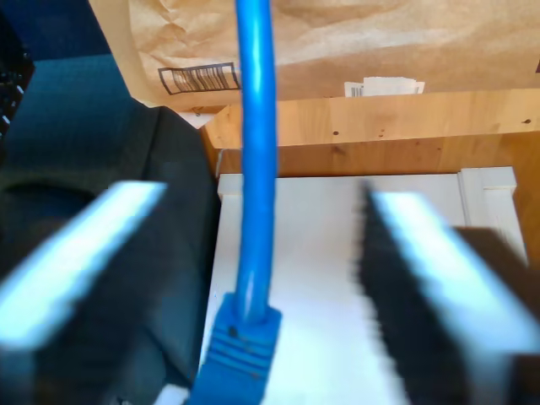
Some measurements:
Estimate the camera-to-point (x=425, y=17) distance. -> Around 41.3 cm
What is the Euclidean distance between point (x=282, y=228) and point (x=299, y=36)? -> Around 153.6 cm
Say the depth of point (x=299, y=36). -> Around 43.2 cm
